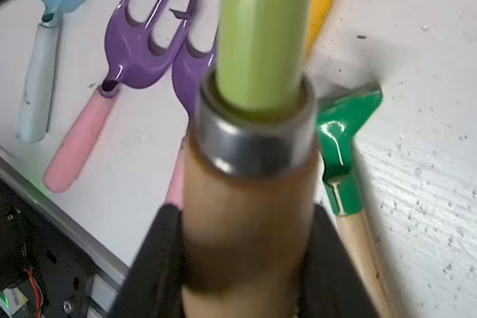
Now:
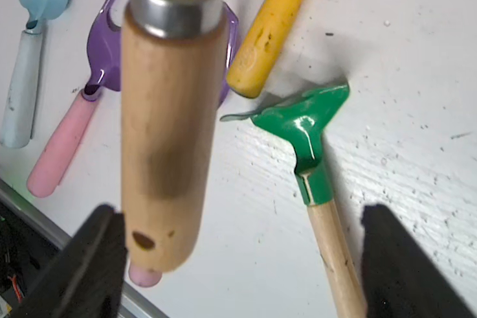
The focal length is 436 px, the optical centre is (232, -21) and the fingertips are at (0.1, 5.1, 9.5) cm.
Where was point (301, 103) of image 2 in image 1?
[330, 109]
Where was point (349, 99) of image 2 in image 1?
[382, 106]
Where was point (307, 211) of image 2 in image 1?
[336, 220]
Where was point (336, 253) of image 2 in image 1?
[367, 265]
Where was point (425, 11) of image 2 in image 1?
[467, 16]
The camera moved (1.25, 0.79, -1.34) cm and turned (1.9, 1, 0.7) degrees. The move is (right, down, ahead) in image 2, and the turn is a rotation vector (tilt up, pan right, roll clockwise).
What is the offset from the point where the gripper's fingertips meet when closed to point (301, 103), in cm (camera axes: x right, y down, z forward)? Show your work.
Same point in image 1: (330, 109)
Lens distortion: small
Corrected for the turn = (330, 109) rotated by (-1.9, -1, -0.7) degrees = (325, 123)
Shift in x = 325 − 301 = 24 px
Pixels from centre = 325 − 232 = 93 px
Depth = (focal length × move right − pixels from centre × move ahead) ÷ shift = (436 × 1.25 − 93 × (-1.34)) ÷ 24 = (545 − (-124.62)) ÷ 24 = 669.62 ÷ 24 = 27.9 cm
Right of the camera ≈ 4.4 cm
Down from the camera ≈ 7.4 cm
From the fingertips = (right, down, depth) − fingertips = (4.4, 7.4, 27.9) − (0.1, 5.1, 9.5) = (4.3, 2.3, 18.4) cm
If I closed now, would that point be between the fingertips? no
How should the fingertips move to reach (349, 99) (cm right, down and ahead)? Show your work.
Same point in image 1: (382, 106)
Lens distortion: small
Corrected for the turn = (382, 106) rotated by (-1.9, -1, -0.7) degrees = (377, 119)
Shift in x = 377 − 349 = 28 px
Pixels from centre = 377 − 232 = 145 px
Depth = (focal length × move right − pixels from centre × move ahead) ÷ shift = (436 × 1.25 − 145 × (-1.34)) ÷ 28 = (545 − (-194.3)) ÷ 28 = 739.3 ÷ 28 = 26.4 cm
Right of the camera ≈ 7.1 cm
Down from the camera ≈ 6.8 cm
From the fingertips = (right, down, depth) − fingertips = (7.1, 6.8, 26.4) − (0.1, 5.1, 9.5) = (7.0, 1.7, 16.9) cm
If I closed now, would that point be between the fingertips? no
